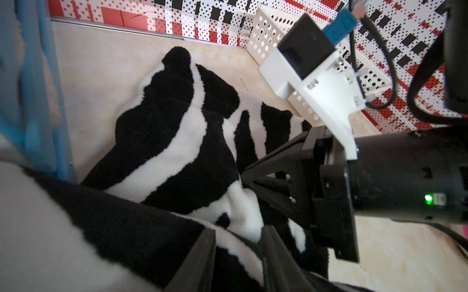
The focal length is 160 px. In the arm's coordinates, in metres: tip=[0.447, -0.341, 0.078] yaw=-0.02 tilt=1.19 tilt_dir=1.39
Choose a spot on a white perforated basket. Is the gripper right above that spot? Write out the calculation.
White perforated basket: at (273, 22)
Going straight down, the gripper lands at: (211, 251)
Gap right in the image ≈ 0.062 m
Gap up in the image ≈ 0.332 m
Image right, in the arm's axes = (cos(yaw), sin(yaw)) = (cos(-0.02), sin(-0.02)) = (1.000, -0.020)
Image up, in the arm's axes = (-sin(yaw), cos(yaw)) = (0.020, 1.000)
Move = gap right * image right + gap up * image up = 0.062 * (1.000, -0.020) + 0.332 * (0.020, 1.000) = (0.069, 0.331) m
Target = tip + move = (0.447, -0.341) + (0.069, 0.331) = (0.516, -0.010) m
Length of the move = sqrt(0.069^2 + 0.331^2) = 0.338 m
Lined up (within 0.02 m)? 0.338 >= 0.02, so no
